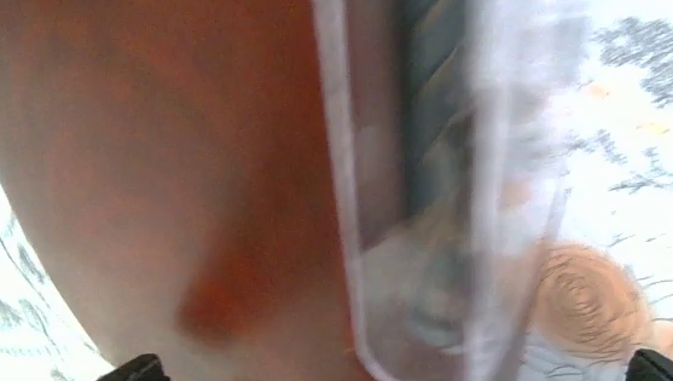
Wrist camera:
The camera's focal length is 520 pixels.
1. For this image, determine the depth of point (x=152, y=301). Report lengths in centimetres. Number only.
9.9
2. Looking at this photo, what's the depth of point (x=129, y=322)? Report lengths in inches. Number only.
4.4
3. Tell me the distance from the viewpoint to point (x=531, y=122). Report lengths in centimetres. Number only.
20.1
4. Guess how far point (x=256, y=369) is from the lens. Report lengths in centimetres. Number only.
9.6
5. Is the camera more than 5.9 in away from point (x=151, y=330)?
no
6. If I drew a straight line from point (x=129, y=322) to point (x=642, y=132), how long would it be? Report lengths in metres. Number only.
0.194
